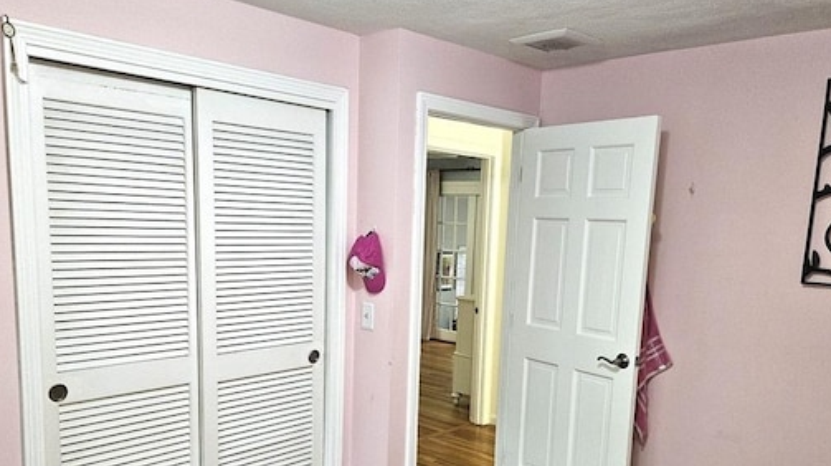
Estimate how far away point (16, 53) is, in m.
2.058
